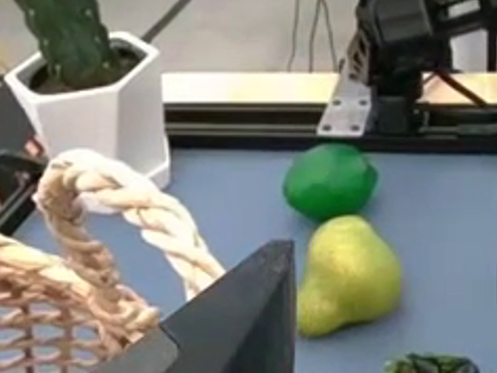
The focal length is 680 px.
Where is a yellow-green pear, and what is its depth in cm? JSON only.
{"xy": [350, 296], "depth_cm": 50.3}
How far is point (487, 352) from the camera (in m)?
0.496
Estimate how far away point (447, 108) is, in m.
0.746
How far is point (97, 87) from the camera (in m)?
0.654
